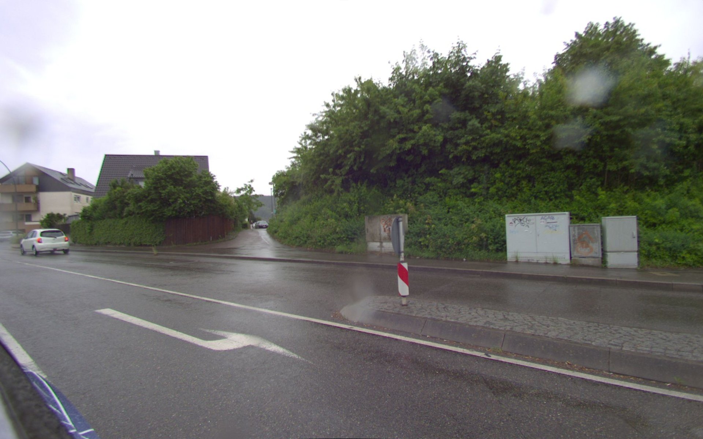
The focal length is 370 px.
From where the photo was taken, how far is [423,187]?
16428 millimetres

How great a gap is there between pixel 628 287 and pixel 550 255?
318 cm

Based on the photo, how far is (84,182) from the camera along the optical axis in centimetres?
7264

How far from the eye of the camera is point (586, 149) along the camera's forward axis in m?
13.5

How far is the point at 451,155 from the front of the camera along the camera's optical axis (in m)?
15.5

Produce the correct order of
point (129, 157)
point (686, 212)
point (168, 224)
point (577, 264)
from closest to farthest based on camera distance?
point (577, 264), point (686, 212), point (168, 224), point (129, 157)

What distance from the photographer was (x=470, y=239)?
13.1 m

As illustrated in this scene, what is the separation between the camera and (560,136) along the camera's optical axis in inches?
526

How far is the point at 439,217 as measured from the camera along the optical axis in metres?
14.4

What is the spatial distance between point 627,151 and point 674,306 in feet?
16.7

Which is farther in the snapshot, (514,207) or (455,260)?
(514,207)

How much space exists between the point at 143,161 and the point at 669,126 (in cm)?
4260

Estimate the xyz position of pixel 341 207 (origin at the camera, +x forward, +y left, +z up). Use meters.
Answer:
(18.02, 0.21, 0.51)

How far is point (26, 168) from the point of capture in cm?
5486

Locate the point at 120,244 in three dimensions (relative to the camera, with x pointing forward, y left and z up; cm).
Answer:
(2442, 1507, -169)

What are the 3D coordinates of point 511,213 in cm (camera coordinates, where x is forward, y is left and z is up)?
(1372, -621, 18)

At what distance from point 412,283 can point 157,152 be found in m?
36.6

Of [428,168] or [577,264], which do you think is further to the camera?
[428,168]

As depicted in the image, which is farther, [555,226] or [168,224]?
[168,224]

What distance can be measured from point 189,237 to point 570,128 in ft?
68.6

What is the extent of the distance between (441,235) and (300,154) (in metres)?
11.7

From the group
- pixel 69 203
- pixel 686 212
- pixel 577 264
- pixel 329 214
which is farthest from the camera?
pixel 69 203

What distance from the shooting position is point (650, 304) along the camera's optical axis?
418 inches
